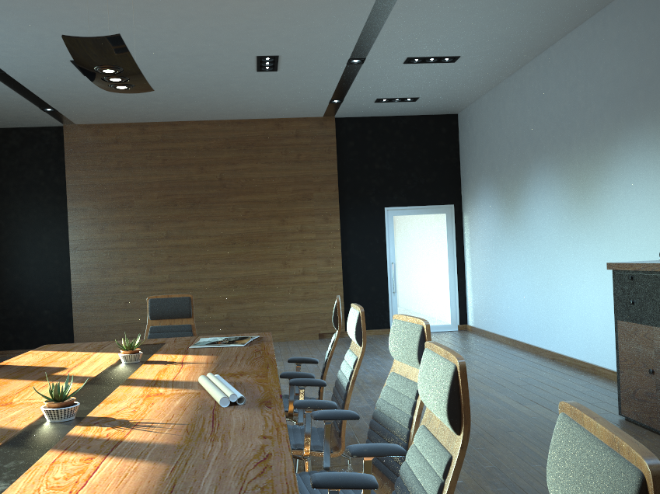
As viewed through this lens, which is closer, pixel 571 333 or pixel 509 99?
pixel 571 333

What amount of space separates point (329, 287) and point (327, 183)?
1741mm

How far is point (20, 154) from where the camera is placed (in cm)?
1112

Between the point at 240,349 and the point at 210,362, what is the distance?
1.69 ft

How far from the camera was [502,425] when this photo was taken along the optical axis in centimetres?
540

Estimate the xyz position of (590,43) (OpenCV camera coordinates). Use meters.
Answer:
(2.69, -2.10, 7.21)

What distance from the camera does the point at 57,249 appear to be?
11156 mm

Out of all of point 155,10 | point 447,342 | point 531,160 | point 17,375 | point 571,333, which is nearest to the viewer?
point 17,375

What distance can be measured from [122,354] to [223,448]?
7.26 ft

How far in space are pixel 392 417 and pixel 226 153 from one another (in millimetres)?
8993

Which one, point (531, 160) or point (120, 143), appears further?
point (120, 143)

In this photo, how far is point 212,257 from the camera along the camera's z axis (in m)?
11.3

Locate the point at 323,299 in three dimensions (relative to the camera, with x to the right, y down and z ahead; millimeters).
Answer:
(-105, 878, 11489)

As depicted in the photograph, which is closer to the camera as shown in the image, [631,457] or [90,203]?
[631,457]

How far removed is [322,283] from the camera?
37.7 feet

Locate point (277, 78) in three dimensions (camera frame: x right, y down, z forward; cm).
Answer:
(-68, -218, 892)

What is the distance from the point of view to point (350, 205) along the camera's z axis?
1167cm

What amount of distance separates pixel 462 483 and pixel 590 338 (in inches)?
155

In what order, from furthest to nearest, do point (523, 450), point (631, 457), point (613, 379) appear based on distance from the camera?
1. point (613, 379)
2. point (523, 450)
3. point (631, 457)

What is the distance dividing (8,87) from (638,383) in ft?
25.9

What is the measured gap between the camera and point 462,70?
902cm

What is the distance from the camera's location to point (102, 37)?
11.8ft

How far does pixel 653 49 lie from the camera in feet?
20.0
